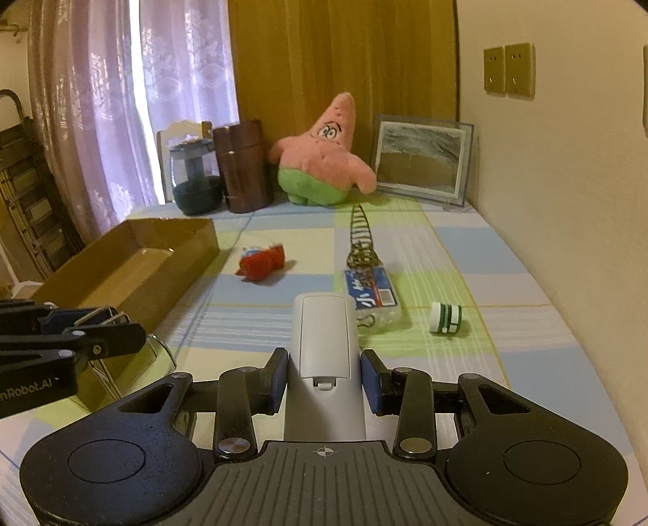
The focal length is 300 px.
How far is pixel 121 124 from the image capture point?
1366mm

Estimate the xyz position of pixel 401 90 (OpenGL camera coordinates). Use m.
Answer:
(0.170, 0.385, -0.595)

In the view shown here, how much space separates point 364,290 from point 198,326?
20.3 centimetres

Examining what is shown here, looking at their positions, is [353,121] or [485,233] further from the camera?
[353,121]

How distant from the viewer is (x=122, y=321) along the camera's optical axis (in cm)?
14.9

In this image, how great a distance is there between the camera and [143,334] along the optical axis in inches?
6.24

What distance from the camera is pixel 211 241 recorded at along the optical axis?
1.556 feet

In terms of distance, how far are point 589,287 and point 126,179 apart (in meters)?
2.041

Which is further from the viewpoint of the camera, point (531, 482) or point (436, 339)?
point (436, 339)

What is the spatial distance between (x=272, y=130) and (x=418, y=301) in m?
0.512

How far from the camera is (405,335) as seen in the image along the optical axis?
31.1 cm

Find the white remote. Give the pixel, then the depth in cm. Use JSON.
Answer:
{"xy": [323, 347], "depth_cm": 14.1}

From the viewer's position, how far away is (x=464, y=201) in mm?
560

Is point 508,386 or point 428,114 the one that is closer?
point 508,386

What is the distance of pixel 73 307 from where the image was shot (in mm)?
384

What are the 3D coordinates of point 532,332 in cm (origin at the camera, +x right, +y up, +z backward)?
(23.8, -7.5, -28.8)

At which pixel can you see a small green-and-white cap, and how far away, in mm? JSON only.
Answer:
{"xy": [446, 319], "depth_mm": 292}

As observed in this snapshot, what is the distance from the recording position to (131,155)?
1.471 meters

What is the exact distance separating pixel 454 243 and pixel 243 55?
1.933 feet
